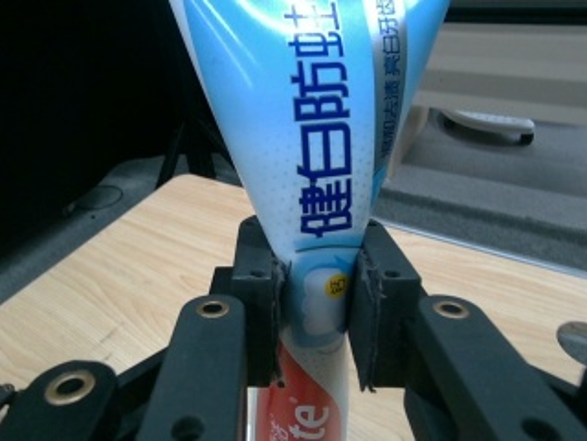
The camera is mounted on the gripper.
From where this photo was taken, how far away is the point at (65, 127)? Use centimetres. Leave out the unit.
132

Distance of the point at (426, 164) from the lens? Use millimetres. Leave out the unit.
1728

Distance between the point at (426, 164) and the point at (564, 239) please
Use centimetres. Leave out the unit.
59

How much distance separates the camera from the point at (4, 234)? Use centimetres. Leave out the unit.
128

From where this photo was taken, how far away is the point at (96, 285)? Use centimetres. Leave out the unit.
44

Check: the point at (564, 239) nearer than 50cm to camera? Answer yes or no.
No

